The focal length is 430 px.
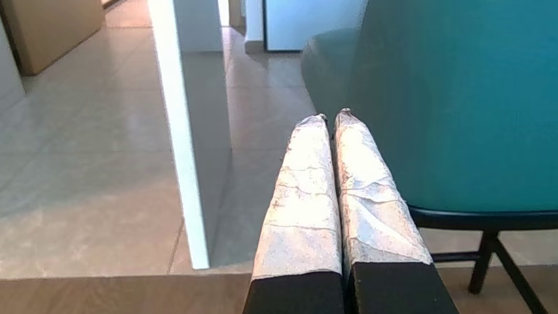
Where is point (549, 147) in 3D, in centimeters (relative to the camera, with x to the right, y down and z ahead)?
(20.5, -0.7, 31.7)

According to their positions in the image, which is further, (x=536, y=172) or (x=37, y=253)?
(x=37, y=253)

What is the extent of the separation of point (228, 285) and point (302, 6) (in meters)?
1.807

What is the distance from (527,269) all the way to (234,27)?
266.6 centimetres

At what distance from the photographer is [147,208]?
1.307 meters

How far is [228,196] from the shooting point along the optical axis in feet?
4.456

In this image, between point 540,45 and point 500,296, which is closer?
point 540,45

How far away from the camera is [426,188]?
0.358m

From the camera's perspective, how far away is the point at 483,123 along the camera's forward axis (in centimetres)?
30.5

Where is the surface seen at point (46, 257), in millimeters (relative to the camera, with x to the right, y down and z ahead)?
(-609, 264, 1135)

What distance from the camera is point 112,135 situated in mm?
1727

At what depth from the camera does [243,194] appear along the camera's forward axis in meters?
1.364

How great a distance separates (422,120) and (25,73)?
8.358ft

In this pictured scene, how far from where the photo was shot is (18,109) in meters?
1.967

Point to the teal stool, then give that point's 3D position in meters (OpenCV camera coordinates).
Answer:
(525,53), at (0.158, -0.066, 0.267)

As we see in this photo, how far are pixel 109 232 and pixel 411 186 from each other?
1053 millimetres

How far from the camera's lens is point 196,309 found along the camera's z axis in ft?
3.215

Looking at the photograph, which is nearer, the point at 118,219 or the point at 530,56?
the point at 530,56
